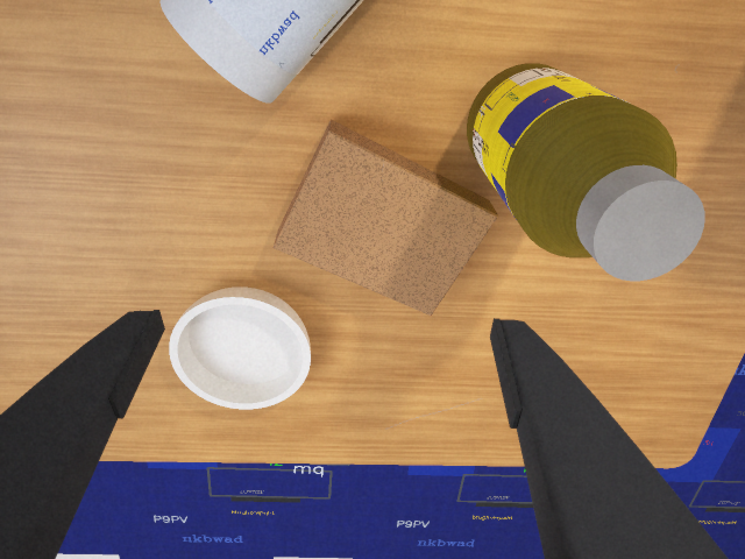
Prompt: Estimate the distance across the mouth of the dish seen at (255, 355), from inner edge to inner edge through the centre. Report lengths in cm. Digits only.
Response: 7

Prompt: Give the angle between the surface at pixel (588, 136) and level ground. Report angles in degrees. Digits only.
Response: 60

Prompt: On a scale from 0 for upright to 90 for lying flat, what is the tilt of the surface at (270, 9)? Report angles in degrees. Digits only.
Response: 79

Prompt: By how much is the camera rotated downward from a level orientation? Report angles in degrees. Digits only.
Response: 61

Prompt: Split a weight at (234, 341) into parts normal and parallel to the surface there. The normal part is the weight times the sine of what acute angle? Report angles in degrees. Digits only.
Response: 90

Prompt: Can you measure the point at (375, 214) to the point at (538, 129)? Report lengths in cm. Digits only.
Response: 9

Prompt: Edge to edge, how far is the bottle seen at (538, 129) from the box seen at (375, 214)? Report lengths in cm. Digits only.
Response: 1

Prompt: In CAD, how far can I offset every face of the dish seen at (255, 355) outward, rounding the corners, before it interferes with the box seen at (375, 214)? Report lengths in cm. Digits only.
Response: 3

